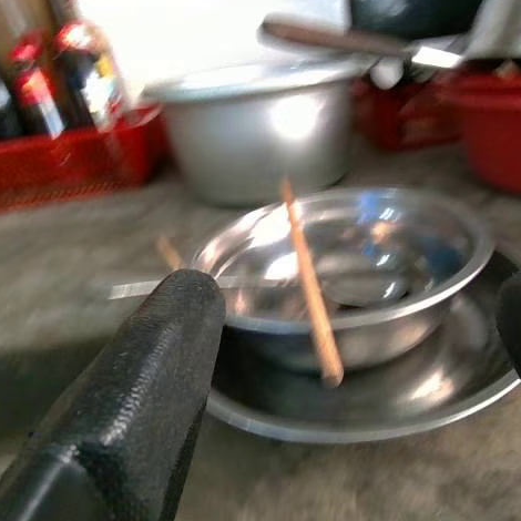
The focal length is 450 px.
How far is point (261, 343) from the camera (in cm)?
19.0
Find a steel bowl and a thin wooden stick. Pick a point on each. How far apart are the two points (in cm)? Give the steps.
Steel bowl: pixel (245, 126), depth ≈ 41.3 cm
Thin wooden stick: pixel (324, 343), depth ≈ 15.3 cm
Difference across the image ≈ 16.2 cm
Depth difference = 41.3 − 15.3 = 26.0 cm
Distance = √(difference across the image² + depth difference²) = √(16.2² + 26.0²) = 30.6 cm
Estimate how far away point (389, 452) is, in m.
0.175
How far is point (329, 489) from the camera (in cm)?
16.4
